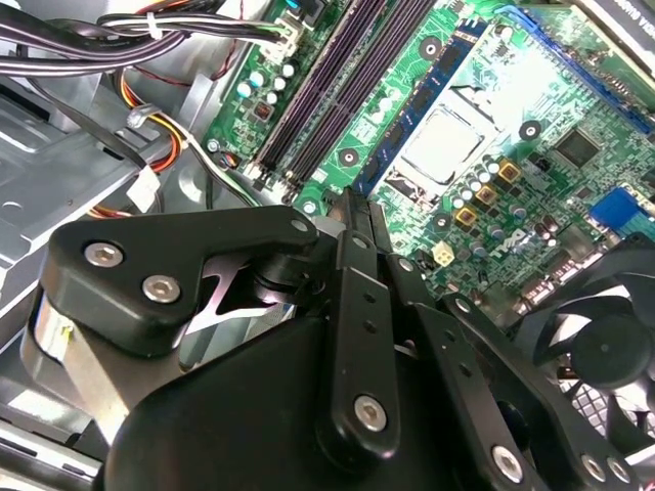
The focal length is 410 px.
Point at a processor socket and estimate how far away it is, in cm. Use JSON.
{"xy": [444, 142], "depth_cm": 23.6}
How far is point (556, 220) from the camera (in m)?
0.26
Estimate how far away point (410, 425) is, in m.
0.07
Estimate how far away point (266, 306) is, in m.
0.12
